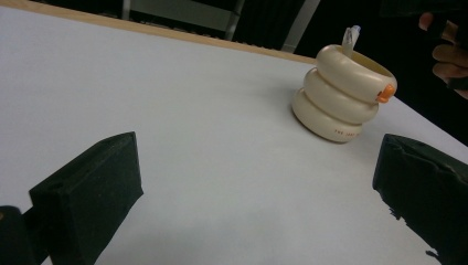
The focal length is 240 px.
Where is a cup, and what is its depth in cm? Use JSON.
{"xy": [350, 84], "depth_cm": 26.7}
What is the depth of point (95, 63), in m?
0.264
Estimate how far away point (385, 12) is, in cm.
32.6
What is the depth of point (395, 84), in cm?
27.6
